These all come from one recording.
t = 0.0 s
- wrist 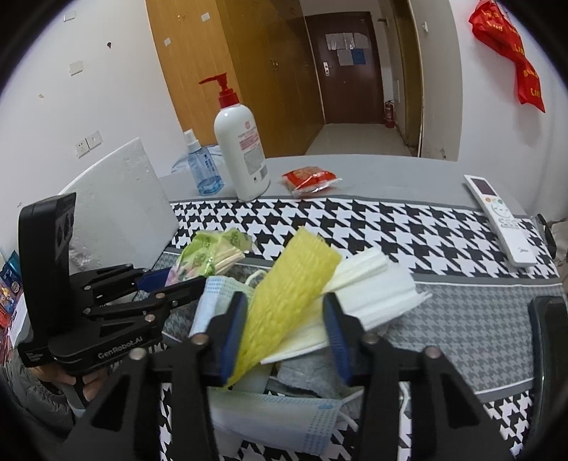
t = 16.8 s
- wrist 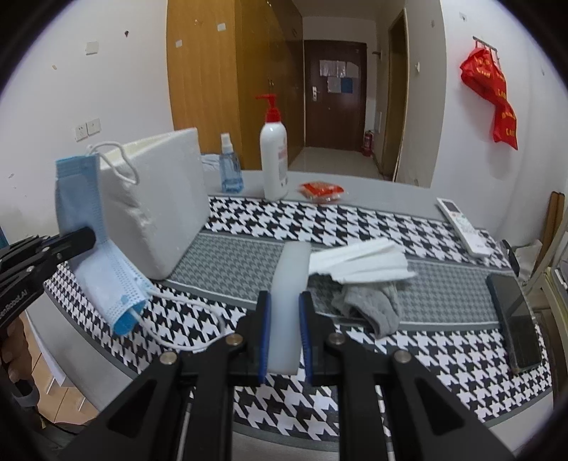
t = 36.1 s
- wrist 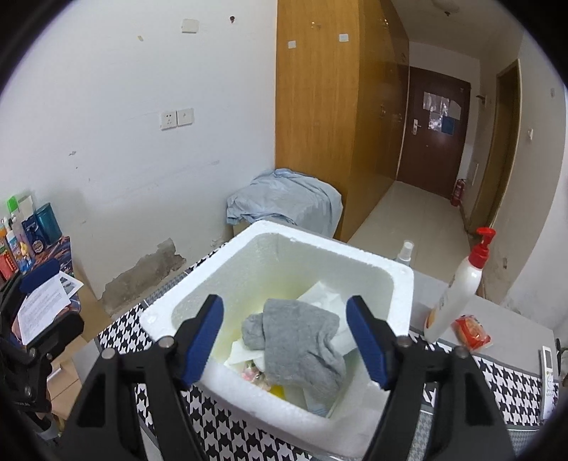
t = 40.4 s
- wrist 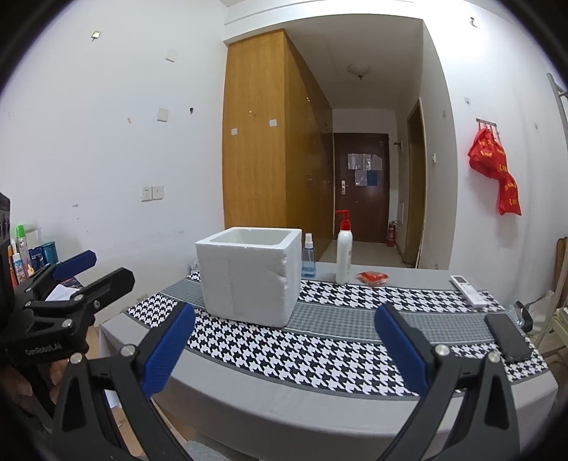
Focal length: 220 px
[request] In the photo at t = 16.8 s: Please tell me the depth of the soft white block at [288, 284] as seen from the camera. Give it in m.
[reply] 0.134 metres.
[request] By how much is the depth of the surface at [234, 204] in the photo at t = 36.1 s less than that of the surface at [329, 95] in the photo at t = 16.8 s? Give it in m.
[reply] 1.714 metres.
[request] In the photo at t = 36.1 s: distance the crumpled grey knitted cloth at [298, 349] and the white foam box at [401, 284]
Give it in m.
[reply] 0.111 metres.
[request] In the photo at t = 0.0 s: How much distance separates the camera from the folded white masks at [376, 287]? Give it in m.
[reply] 0.141 metres.
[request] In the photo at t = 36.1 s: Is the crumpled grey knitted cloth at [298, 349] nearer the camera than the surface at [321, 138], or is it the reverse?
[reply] The crumpled grey knitted cloth at [298, 349].
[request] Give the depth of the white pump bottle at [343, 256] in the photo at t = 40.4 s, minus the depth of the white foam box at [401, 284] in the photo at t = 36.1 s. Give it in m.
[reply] 0.384 metres.
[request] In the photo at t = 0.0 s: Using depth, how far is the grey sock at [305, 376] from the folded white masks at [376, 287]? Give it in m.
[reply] 0.077 metres.
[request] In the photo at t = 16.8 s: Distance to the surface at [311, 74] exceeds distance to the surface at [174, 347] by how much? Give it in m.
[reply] 2.630 metres.
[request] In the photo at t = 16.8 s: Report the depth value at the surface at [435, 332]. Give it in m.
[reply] 0.177 metres.
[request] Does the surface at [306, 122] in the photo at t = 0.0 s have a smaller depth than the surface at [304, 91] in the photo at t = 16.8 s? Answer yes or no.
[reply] Yes.
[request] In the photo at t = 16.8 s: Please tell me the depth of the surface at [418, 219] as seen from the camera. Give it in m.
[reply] 0.350 metres.
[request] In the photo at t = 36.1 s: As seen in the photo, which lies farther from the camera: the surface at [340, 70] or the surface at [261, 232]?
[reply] The surface at [340, 70].
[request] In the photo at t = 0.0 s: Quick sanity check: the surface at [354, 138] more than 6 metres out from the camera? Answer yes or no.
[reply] No.
